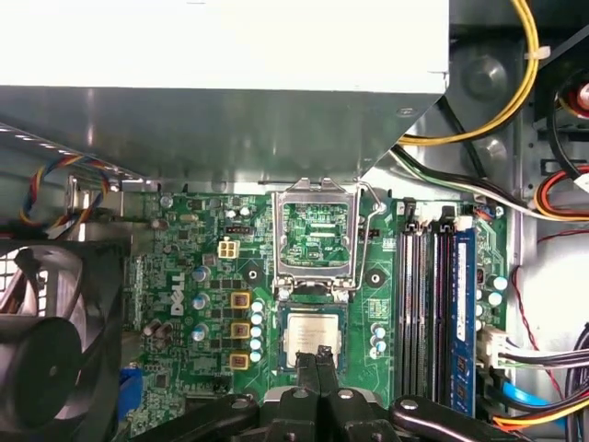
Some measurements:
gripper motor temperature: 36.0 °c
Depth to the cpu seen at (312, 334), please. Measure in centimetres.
about 21.7 centimetres
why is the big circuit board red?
it's not red, the circuit board is green.
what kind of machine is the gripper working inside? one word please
computer
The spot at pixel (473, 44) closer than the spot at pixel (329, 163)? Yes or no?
no
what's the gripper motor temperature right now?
36.0 °c
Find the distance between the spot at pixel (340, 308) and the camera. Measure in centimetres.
about 22.2 centimetres
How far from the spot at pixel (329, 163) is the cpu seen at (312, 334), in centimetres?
about 10.6 centimetres
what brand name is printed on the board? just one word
dell
